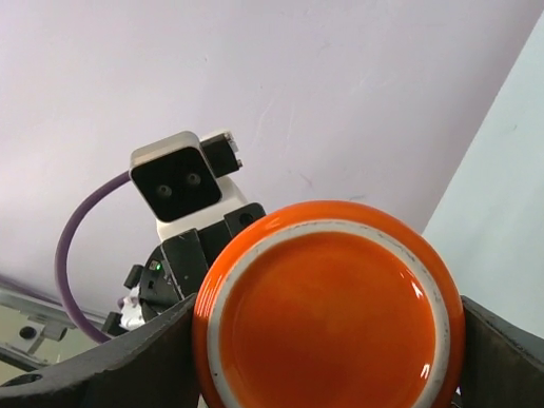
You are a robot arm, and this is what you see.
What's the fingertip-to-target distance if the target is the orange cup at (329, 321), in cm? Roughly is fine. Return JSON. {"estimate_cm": 3}
